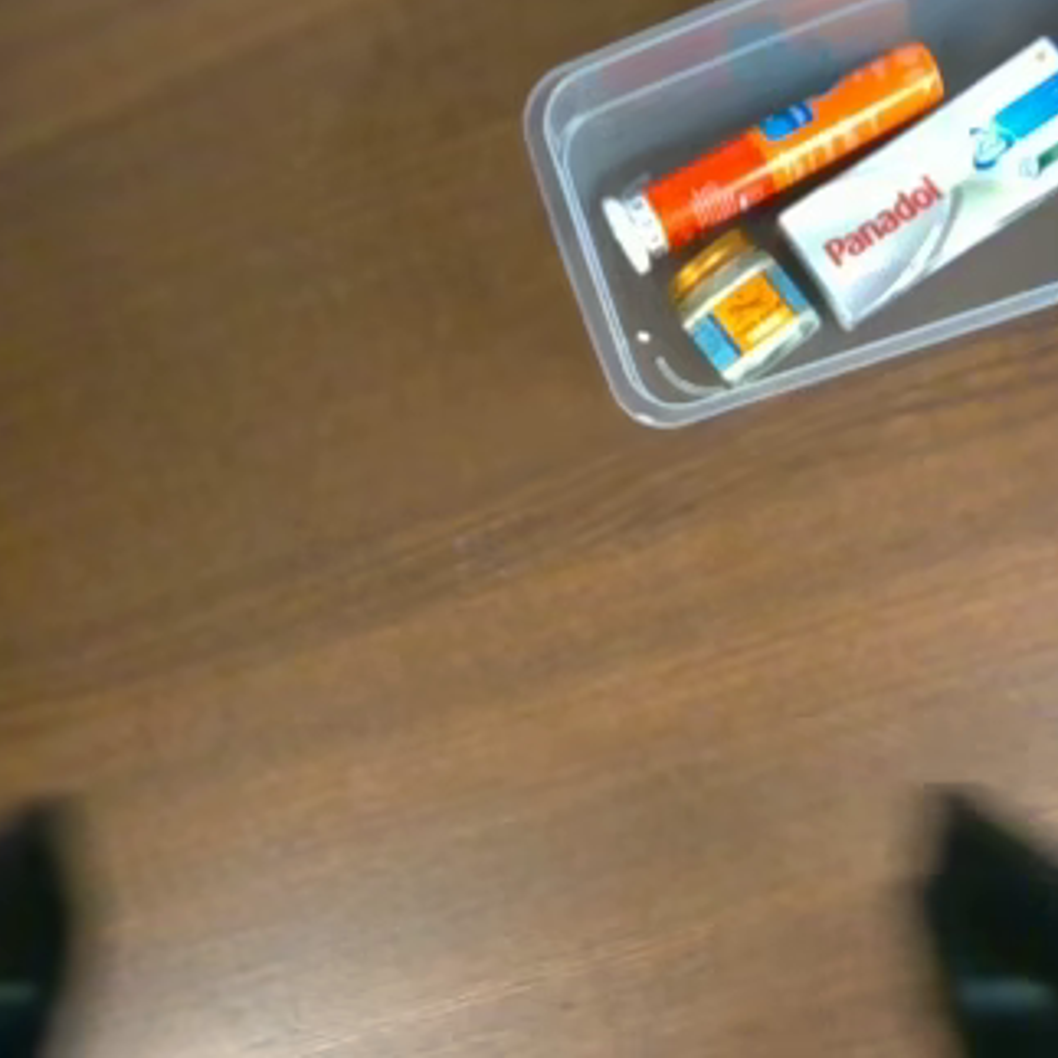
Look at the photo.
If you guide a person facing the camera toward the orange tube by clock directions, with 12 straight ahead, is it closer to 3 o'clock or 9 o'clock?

9 o'clock

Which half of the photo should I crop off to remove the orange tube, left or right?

right

